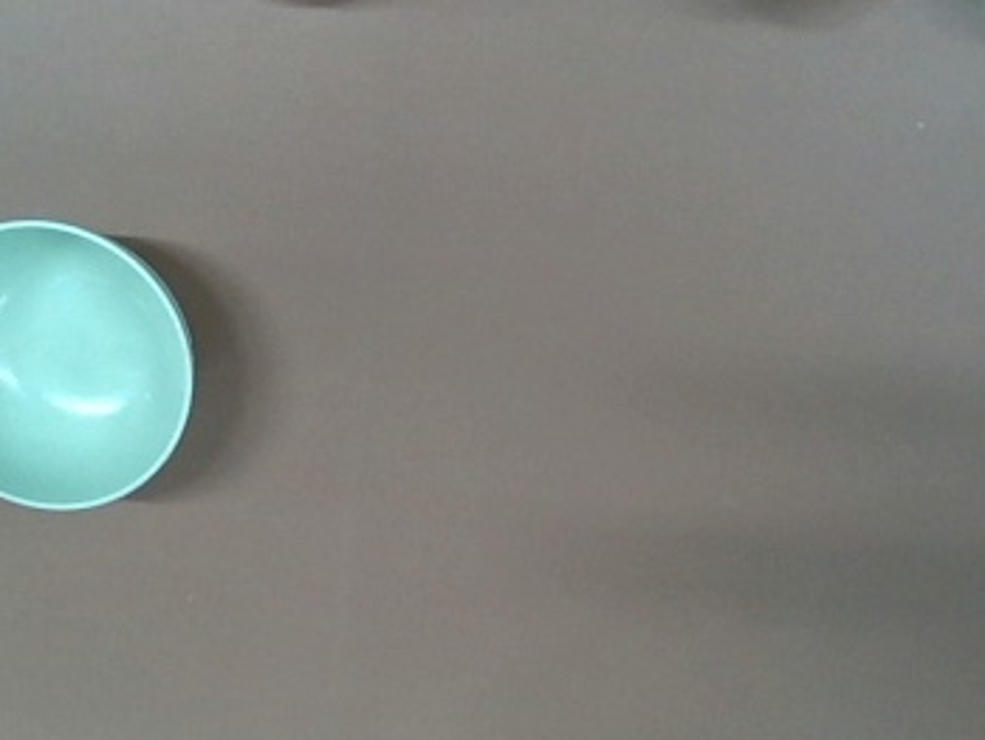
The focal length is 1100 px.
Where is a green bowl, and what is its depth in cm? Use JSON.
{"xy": [46, 348], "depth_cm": 54.2}
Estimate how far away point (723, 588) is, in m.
0.56
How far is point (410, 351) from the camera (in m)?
0.54
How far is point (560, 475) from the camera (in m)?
0.55
